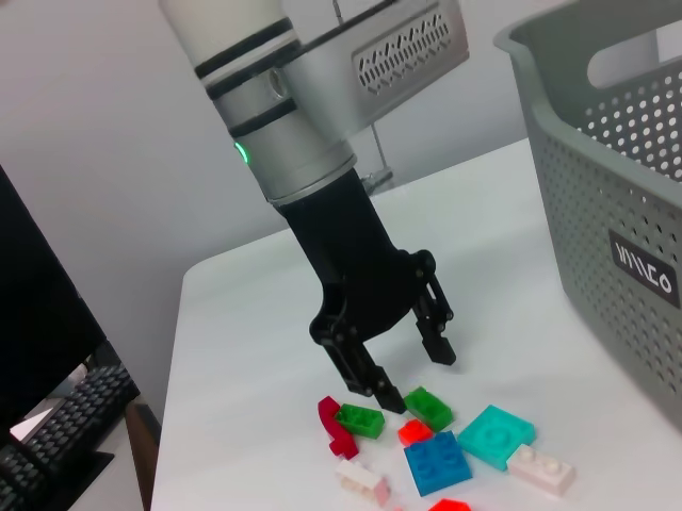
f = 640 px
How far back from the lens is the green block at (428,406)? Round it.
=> It's roughly 41 cm from the lens.
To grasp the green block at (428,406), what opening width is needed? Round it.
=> About 2 cm across.
